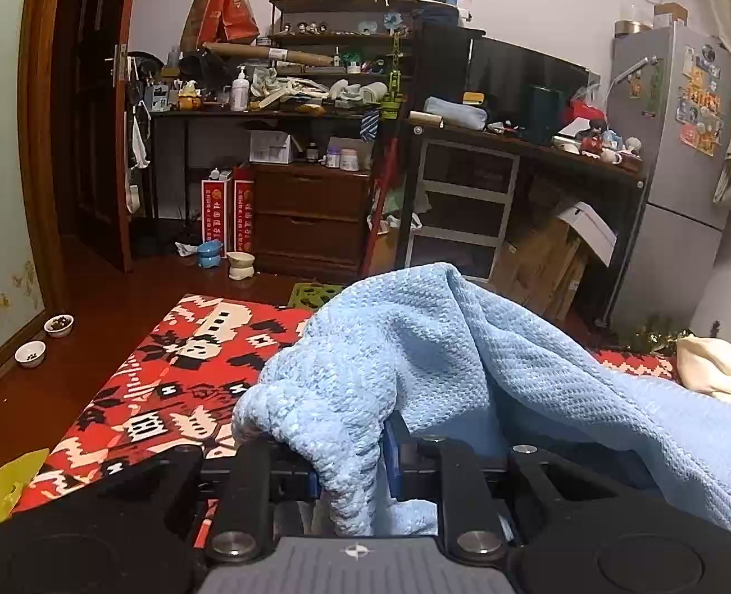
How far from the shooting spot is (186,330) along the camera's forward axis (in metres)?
0.450

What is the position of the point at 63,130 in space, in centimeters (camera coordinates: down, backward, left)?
(-91.7, -166.0, 157.7)

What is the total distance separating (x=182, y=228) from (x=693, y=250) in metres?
2.433

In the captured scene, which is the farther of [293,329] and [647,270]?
[647,270]

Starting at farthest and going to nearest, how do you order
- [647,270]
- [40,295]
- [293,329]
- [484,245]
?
[484,245] → [647,270] → [40,295] → [293,329]

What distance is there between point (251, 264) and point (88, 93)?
119.2cm

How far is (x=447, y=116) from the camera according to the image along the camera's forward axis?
136.1 centimetres

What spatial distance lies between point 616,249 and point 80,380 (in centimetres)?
201.5

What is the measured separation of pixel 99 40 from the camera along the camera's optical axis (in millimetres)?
1312

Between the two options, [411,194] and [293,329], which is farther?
[411,194]

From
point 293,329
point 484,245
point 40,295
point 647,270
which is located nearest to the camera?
point 293,329

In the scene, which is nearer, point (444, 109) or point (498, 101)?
point (444, 109)

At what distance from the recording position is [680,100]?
114.4 cm

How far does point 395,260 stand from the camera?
5.447ft

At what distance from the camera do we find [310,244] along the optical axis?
1742mm

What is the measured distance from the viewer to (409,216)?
59.69 inches

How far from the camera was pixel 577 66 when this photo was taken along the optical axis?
1564 mm

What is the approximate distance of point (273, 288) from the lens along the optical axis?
1.686m

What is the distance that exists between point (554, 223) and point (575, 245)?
0.413 ft

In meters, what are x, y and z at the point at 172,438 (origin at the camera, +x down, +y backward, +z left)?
(0.115, -0.306, 0.160)

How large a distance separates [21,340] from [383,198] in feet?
4.714

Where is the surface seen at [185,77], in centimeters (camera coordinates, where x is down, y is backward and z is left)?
(-100.2, -158.0, 79.9)

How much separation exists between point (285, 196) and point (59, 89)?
4.758 feet
